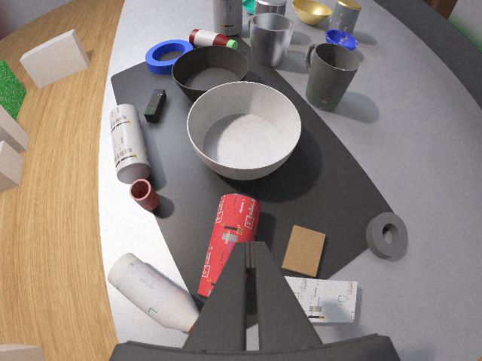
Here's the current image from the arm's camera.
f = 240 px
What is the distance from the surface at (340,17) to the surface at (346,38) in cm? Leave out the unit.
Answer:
6.3
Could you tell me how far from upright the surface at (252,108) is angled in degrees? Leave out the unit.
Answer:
22
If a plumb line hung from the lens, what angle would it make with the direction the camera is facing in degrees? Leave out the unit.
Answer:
26
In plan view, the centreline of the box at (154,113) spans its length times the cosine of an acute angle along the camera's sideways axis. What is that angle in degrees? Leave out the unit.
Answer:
85
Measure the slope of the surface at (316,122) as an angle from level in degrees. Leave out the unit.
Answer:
0
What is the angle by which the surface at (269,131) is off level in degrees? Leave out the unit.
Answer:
0
